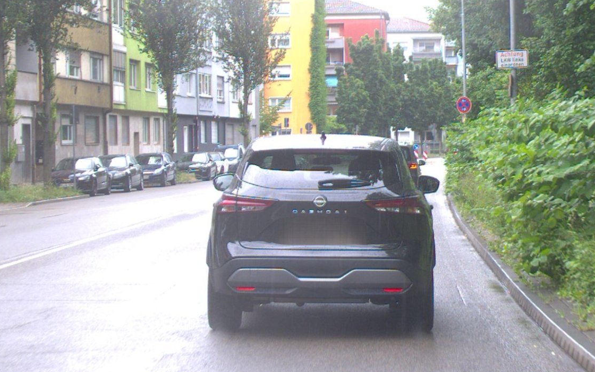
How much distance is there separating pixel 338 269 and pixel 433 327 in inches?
34.9

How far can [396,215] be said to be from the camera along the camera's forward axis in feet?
44.2

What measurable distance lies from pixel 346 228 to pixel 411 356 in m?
1.07

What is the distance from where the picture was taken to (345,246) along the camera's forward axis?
1353 centimetres

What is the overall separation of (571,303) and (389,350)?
2.85 m

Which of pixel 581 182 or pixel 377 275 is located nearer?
pixel 377 275

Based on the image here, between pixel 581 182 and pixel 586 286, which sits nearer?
pixel 586 286

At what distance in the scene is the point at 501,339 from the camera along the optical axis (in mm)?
13864

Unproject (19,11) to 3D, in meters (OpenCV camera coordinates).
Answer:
(-8.24, -5.13, 54.22)

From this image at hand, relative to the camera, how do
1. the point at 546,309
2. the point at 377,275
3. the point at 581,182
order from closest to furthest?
the point at 377,275, the point at 546,309, the point at 581,182

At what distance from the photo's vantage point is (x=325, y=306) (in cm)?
1357

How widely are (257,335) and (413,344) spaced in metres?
1.42

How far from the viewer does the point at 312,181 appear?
13452 millimetres

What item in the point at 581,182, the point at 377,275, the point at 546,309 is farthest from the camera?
the point at 581,182

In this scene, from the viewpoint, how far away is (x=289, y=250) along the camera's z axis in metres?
13.5

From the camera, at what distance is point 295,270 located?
13.5m

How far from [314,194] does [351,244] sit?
46 cm

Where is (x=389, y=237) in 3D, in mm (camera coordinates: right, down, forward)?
(682, 383, 13572)

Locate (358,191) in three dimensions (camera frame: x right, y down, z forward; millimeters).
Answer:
(455, 36, 13501)

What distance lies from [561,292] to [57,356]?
19.8 feet

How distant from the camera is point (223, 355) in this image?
43.5 feet

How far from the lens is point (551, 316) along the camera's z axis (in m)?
15.6
